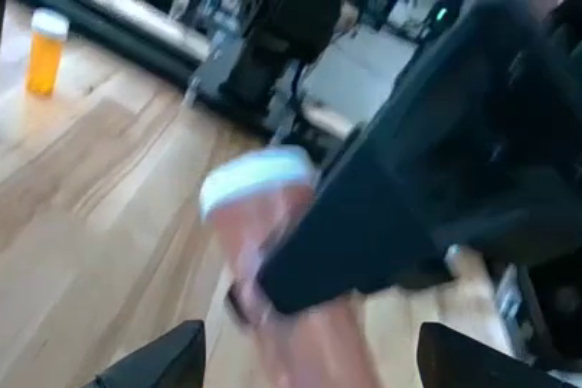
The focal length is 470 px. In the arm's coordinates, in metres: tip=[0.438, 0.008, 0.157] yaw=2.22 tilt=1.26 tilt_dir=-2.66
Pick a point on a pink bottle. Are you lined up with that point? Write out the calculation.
Pink bottle: pixel (257, 189)
Where the gripper would land if it went straight down: (321, 344)
Offset right in the image ≈ -0.026 m
Offset up in the image ≈ 0.024 m
Image right, in the arm's axes = (cos(yaw), sin(yaw)) = (cos(2.22), sin(2.22)) = (-0.605, 0.797)
Image up, in the arm's axes = (-sin(yaw), cos(yaw)) = (-0.797, -0.605)
Move = offset right × image right + offset up × image up = -0.026 × (-0.605, 0.797) + 0.024 × (-0.797, -0.605) = (-0.003, -0.035) m
New position = tip + move = (0.438, 0.008) + (-0.003, -0.035) = (0.435, -0.027) m
Distance to move = √((-0.003)² + (-0.035)²) = 0.035 m
Lined up (within 0.02 m)? 0.035 ≥ 0.02, so no
